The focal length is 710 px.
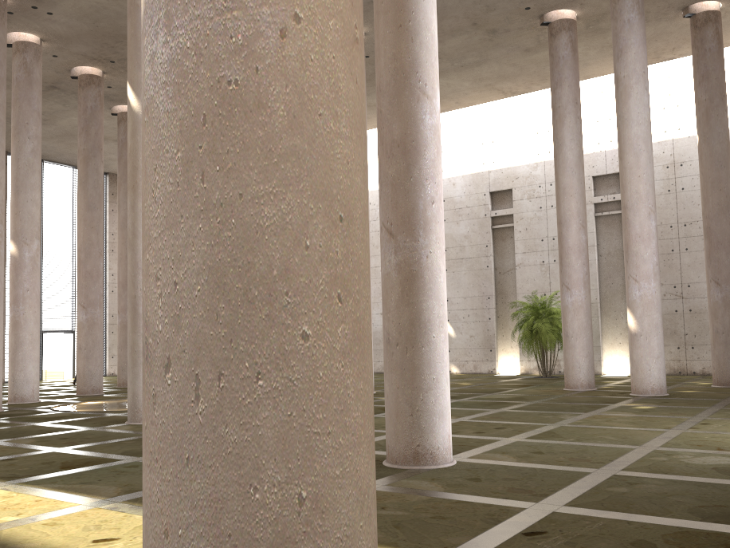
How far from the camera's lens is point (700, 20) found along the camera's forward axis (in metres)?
19.8

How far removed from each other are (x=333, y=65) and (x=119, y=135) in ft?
86.5

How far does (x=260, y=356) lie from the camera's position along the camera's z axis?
2.11 metres

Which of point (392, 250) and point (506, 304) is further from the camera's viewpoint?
point (506, 304)

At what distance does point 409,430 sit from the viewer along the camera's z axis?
26.9 feet

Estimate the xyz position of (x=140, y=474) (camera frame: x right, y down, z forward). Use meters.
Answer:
(-2.63, 2.34, 8.22)

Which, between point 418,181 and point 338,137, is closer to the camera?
point 338,137

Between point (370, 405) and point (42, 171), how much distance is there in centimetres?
3533

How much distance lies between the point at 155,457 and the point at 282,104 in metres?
1.17

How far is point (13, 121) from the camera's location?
792 inches

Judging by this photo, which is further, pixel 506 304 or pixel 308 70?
pixel 506 304

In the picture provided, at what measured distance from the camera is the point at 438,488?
7.04 meters

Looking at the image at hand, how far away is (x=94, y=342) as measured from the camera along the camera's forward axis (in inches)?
872

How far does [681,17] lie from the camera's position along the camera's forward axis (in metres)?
20.5

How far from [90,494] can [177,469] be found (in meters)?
5.72

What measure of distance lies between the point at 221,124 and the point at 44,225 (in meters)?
35.0

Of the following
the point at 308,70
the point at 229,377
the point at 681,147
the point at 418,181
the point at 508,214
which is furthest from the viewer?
the point at 508,214

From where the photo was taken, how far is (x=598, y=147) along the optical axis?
26429 mm

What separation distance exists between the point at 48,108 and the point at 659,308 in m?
22.5

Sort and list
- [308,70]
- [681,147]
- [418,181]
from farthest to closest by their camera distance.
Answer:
[681,147] > [418,181] > [308,70]

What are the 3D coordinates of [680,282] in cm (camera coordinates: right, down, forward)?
(1090, 31, 2453)

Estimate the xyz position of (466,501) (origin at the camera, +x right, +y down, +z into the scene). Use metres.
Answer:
(0.93, 2.08, 6.46)

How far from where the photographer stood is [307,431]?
2133 millimetres
